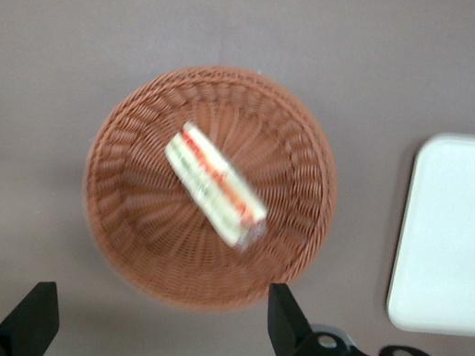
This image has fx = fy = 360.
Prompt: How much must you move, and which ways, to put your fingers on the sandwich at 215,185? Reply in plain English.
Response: To get to the sandwich at 215,185: 4 cm to the right, 1 cm up and 21 cm forward.

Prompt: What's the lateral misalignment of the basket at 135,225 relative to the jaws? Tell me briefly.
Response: Close to 6 cm to the left.

